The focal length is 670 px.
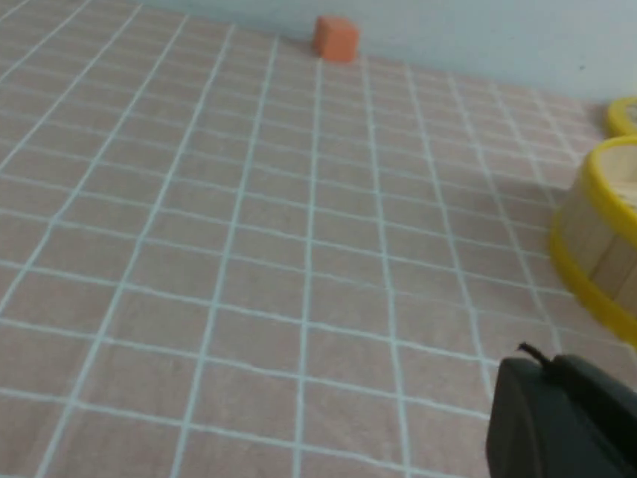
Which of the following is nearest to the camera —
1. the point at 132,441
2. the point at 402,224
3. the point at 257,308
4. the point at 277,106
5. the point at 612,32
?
the point at 132,441

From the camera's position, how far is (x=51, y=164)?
0.441m

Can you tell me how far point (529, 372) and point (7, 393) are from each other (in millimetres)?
237

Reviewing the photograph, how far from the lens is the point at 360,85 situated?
68.7cm

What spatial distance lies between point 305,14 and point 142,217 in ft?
1.321

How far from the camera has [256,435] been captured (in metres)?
0.292

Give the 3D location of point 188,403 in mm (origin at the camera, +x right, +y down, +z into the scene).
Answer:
(-58, 73, 297)

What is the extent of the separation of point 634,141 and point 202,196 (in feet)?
1.041

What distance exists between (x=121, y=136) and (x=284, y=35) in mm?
318

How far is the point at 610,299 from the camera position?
414 millimetres

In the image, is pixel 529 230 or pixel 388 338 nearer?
pixel 388 338

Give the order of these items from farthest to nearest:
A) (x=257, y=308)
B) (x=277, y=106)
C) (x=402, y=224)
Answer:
1. (x=277, y=106)
2. (x=402, y=224)
3. (x=257, y=308)

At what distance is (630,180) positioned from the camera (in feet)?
1.742

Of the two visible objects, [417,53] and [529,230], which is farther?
[417,53]

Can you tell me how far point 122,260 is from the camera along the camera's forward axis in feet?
1.218

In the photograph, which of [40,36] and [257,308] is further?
[40,36]

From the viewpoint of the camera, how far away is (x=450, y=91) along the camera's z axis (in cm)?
73.4

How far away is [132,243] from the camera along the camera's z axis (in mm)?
387

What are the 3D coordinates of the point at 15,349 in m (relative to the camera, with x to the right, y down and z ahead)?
(-0.136, 0.050, 0.296)

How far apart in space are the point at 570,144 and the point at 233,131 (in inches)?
13.61

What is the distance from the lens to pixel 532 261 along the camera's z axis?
18.89 inches

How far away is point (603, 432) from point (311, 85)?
0.592m

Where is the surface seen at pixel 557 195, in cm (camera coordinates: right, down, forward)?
(19.8, -3.6, 57.3)
